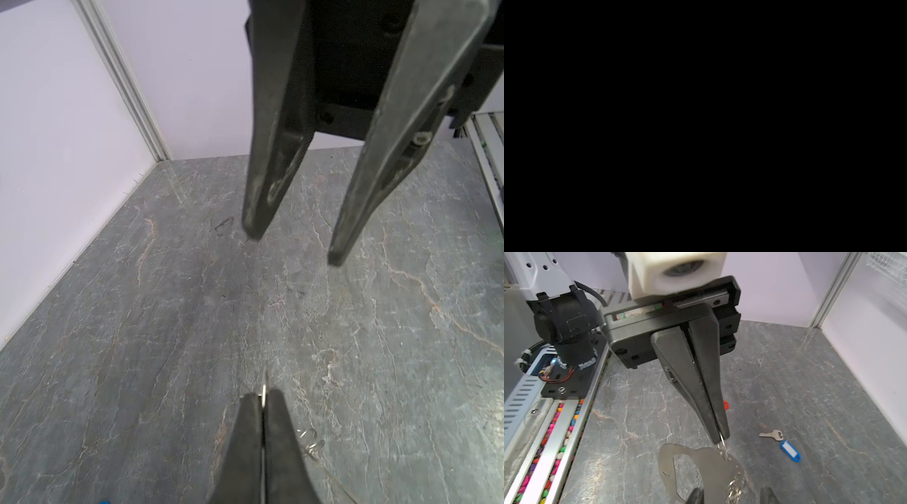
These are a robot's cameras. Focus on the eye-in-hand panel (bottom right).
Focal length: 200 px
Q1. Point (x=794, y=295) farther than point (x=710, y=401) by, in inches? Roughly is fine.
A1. Point (x=794, y=295) is 23 inches farther back.

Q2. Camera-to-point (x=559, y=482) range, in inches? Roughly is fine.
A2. 13 inches.

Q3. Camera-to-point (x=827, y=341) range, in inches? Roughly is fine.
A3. The camera is 27 inches from point (x=827, y=341).

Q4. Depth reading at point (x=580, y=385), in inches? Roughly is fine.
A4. 17 inches, roughly.

